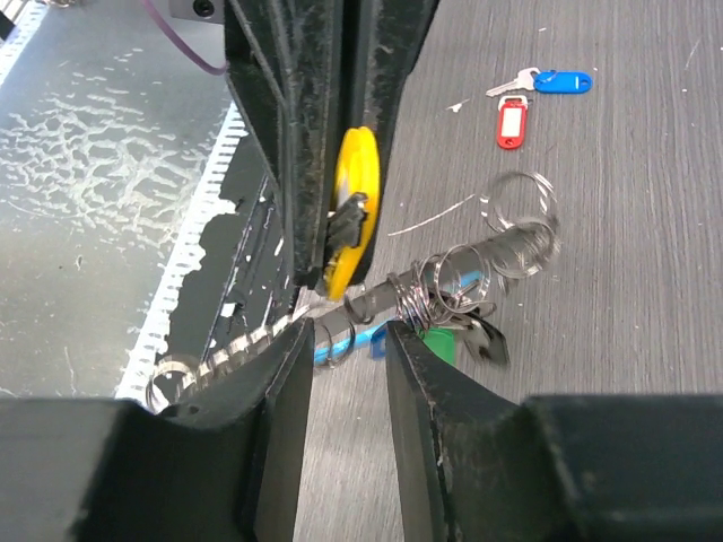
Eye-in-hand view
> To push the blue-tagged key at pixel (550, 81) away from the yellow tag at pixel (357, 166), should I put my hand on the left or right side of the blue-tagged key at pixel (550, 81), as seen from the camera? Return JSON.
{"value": "left"}
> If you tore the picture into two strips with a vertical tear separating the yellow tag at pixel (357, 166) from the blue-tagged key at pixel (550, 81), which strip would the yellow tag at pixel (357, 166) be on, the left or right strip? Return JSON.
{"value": "left"}
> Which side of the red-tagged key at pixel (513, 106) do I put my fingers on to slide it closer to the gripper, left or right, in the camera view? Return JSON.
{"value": "right"}
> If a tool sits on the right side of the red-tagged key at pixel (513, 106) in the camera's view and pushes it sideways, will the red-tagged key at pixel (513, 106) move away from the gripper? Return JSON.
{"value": "no"}
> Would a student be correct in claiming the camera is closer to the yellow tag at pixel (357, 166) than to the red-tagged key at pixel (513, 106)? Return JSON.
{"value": "yes"}
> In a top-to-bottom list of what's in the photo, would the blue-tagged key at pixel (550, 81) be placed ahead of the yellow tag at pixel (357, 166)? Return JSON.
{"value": "yes"}
